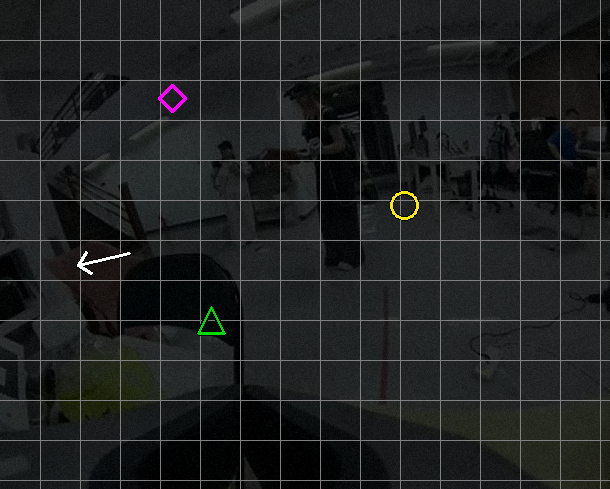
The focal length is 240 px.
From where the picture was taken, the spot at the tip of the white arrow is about 809mm away.
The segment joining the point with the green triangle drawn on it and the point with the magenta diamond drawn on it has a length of 4960mm.
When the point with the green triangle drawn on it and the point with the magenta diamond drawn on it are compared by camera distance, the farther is the point with the magenta diamond drawn on it.
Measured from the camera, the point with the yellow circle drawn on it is 3964mm away.
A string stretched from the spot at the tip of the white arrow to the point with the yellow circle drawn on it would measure 4158mm.
